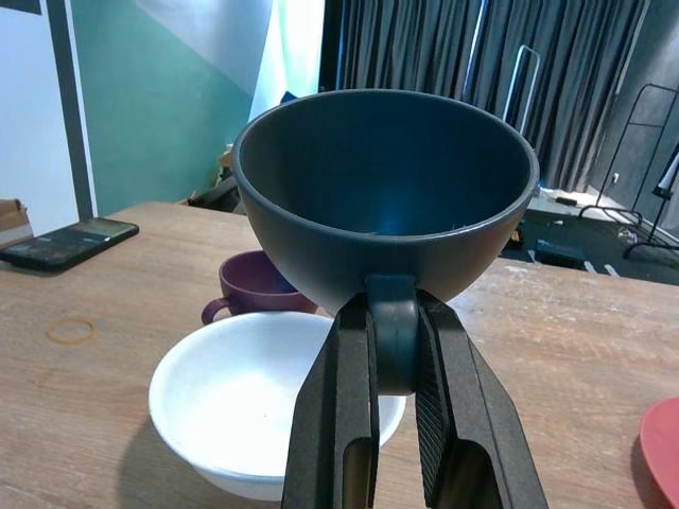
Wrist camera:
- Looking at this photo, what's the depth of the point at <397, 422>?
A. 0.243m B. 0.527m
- A
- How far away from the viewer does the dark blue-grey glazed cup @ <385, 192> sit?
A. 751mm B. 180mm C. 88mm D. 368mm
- B
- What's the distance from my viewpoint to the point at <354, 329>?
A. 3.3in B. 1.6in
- A
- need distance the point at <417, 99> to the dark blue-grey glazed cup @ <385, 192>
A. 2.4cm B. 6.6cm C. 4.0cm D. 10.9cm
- C
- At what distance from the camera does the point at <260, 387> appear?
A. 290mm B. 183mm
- A
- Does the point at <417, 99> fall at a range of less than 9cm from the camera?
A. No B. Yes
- A
